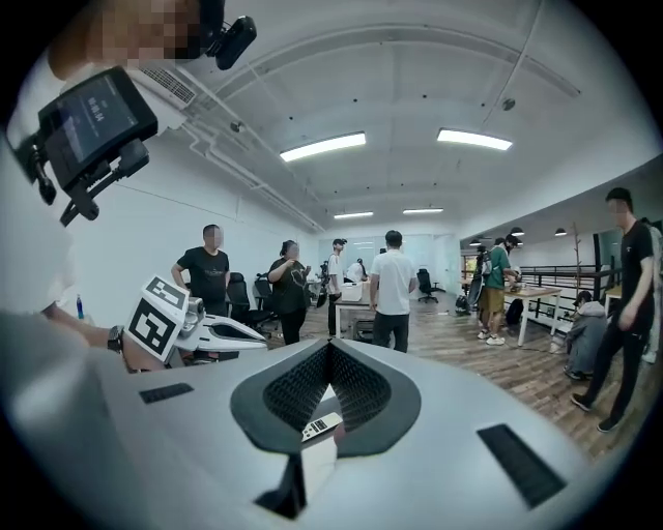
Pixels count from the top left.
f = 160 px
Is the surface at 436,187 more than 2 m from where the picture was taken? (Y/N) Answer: Y.
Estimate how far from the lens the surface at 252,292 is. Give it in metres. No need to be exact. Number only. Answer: 3.1
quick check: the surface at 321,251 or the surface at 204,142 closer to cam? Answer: surface at 204,142
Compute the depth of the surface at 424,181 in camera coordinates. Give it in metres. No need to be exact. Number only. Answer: 4.0
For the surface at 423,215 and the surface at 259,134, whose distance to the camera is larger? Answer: surface at 423,215
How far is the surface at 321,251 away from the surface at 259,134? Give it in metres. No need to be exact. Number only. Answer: 4.4
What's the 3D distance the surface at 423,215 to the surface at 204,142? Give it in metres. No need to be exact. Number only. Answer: 6.4
